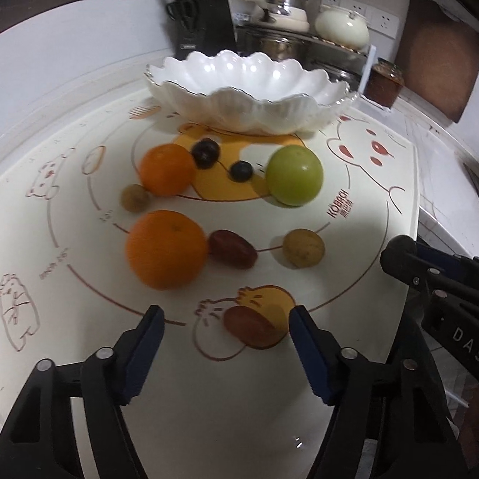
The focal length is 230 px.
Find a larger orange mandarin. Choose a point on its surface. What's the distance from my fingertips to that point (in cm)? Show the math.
Where the fingertips would meet: pixel (226, 309), depth ≈ 13.1 cm
Larger orange mandarin: pixel (166, 250), depth ≈ 11.2 cm
Ahead = object depth − fingertip depth = 11.2 − 13.1 = -1.9 cm
Right of the fingertips ≈ -3.0 cm
Down from the fingertips ≈ -3.5 cm
Straight-line distance = √(ahead² + right² + down²) = √((-1.9)² + (-3.0)² + (-3.5)²) = 5.0 cm
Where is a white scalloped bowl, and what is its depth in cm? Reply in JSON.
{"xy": [291, 100], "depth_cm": 15.7}
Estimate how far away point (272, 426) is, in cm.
9.7
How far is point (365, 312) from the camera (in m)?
0.134
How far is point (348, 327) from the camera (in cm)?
12.8
